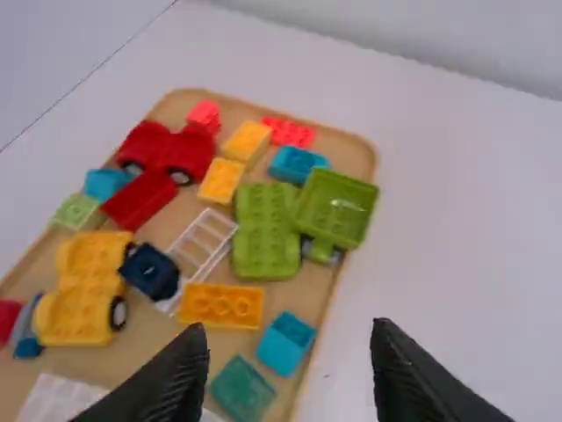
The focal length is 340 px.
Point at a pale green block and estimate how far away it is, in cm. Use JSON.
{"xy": [76, 213], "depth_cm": 31.7}
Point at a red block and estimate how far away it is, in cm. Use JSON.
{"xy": [132, 207], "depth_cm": 31.5}
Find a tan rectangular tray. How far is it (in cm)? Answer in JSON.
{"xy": [106, 367], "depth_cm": 26.5}
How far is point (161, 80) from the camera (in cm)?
44.2
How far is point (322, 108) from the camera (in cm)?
42.0
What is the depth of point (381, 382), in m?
0.090
